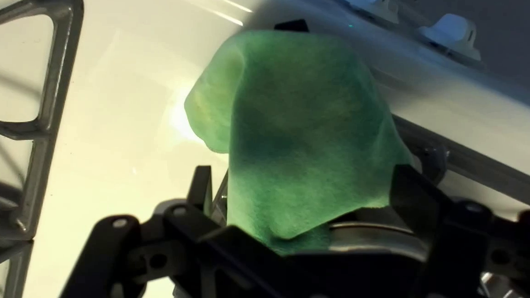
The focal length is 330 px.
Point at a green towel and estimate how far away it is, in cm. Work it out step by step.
Pixel: (286, 105)
Edges: (245, 32), (333, 218)
Size in the image = √((333 - 245)² + (218 - 32)²) = 206 px
Physical size ≈ 9.9 cm
Distance = focal length · physical size / size in the image = 330 · 9.9 / 206 = 15.9 cm
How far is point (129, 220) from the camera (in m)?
0.108
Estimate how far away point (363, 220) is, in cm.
18.3
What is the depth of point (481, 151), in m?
0.242
